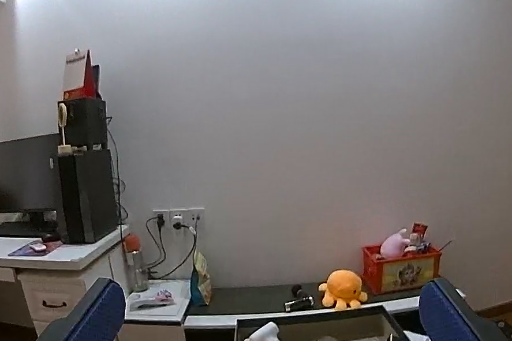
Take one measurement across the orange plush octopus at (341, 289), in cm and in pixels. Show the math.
True size ≈ 16.9 cm
Endpoints: (321, 293), (362, 286)
Size in pixels = sqrt((362 - 321)^2 + (293 - 286)^2) = 42 px
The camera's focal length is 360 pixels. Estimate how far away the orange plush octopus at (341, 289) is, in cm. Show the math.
Depth = focal length * true size / size in pixels = 360 * 16.9 / 42 = 144.9 cm
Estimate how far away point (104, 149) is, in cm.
144.1
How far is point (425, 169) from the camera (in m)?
1.61
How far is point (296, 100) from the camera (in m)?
1.56
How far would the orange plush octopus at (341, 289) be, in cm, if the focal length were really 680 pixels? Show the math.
Depth = focal length * true size / size in pixels = 680 * 16.9 / 42 = 273.6 cm
